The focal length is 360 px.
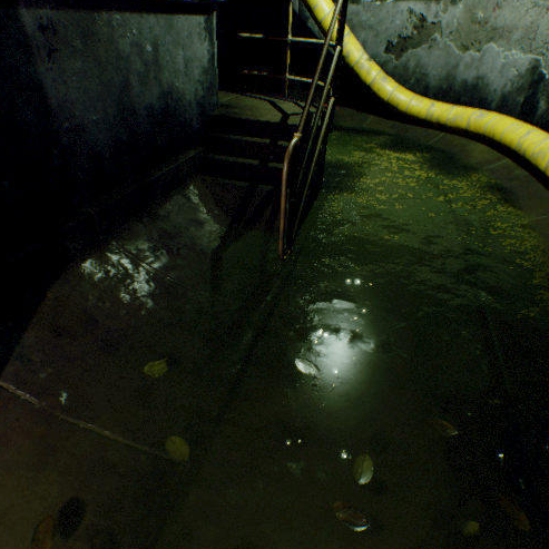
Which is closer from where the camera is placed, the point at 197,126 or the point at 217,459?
the point at 217,459

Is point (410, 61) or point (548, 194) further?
point (410, 61)

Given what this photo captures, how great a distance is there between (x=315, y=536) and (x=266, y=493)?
0.30 m

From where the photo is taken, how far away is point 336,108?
305 inches

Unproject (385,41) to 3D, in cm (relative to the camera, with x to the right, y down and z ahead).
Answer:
(225, -466, 744)

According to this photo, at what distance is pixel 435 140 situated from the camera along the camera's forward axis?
683 centimetres

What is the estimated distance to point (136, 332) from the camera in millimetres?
2363

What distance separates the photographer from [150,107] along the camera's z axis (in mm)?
3299

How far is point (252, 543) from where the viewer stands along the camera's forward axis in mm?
1546

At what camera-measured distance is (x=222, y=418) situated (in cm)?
206

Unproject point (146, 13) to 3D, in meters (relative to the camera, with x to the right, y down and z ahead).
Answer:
(-1.02, -2.08, 3.03)

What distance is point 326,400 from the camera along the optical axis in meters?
2.21

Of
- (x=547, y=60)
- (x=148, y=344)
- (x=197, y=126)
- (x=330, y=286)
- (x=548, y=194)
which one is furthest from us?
(x=547, y=60)

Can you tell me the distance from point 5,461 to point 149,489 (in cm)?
67

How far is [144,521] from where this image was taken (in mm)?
1500

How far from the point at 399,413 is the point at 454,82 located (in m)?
6.97

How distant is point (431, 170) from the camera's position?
5.84m

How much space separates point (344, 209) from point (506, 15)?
4438mm

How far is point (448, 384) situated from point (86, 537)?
7.20 feet

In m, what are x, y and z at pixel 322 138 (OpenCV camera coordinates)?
(0.50, -1.40, 3.79)

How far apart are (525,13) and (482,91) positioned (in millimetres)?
1118

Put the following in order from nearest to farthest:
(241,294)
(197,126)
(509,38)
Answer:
1. (241,294)
2. (197,126)
3. (509,38)
